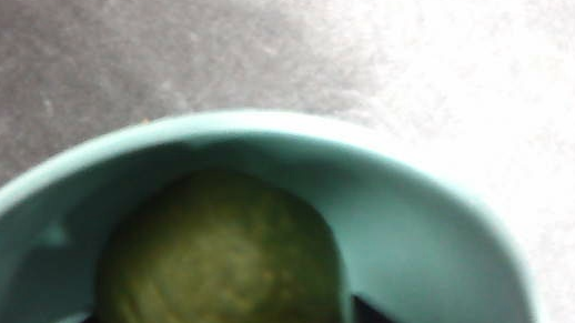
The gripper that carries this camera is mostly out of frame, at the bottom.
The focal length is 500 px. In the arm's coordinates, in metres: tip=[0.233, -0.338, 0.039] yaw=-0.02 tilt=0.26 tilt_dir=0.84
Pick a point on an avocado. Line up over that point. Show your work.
Avocado: at (224, 310)
Going straight down, the gripper lands at: (238, 309)
Error right in the image ≈ -0.008 m
Error up in the image ≈ 0.015 m
Image right, in the arm's axes = (cos(yaw), sin(yaw)) = (cos(-0.02), sin(-0.02)) = (1.000, -0.020)
Image up, in the arm's axes = (-sin(yaw), cos(yaw)) = (0.020, 1.000)
Move = error right × image right + error up × image up = -0.008 × (1.000, -0.020) + 0.015 × (0.020, 1.000) = (-0.008, 0.015) m
Goal = tip + move = (0.233, -0.338) + (-0.008, 0.015) = (0.225, -0.323) m
Length of the move = √((-0.008)² + 0.015²) = 0.017 m
Lined up already (within 0.02 m)? 0.017 < 0.02, so yes
